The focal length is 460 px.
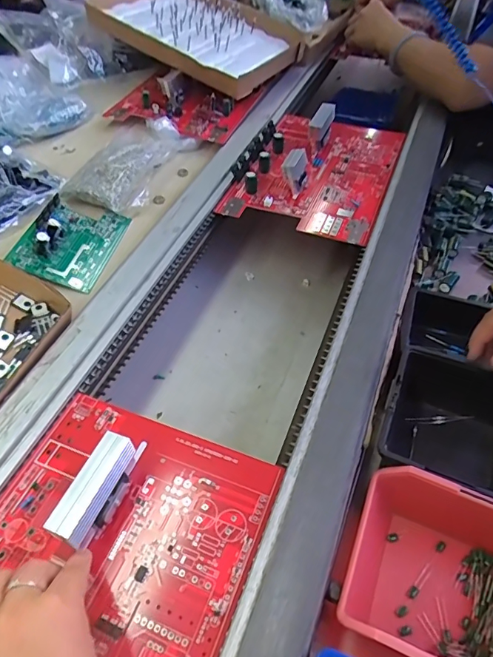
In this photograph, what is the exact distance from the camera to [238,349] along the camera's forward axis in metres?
0.59

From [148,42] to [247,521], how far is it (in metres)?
0.74

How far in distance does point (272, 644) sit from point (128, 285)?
0.35 m

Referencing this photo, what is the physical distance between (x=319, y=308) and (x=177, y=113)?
399mm

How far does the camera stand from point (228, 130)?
0.72 m

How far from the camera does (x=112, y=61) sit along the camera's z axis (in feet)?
2.81

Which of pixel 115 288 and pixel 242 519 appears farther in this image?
pixel 115 288

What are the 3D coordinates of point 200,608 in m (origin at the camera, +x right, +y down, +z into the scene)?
(-0.031, 0.186, 0.305)

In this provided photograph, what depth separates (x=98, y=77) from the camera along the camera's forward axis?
0.80 m

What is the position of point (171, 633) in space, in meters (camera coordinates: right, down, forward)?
(-0.049, 0.197, 0.297)

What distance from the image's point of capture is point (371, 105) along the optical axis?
821 millimetres

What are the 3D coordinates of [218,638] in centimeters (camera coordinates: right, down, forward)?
(-1.8, 19.9, 29.4)

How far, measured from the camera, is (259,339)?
1.962ft

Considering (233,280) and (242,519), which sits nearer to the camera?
(242,519)

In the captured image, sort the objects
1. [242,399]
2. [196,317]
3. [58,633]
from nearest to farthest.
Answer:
[58,633]
[242,399]
[196,317]

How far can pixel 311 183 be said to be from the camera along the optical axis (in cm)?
64.2

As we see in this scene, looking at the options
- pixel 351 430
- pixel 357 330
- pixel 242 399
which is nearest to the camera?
pixel 351 430

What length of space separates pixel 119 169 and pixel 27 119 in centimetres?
18.7

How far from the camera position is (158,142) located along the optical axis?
668 millimetres

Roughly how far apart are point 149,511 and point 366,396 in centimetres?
20.3

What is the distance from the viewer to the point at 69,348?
0.44 meters

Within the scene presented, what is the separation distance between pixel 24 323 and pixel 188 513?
256mm

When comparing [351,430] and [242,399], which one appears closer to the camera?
[351,430]
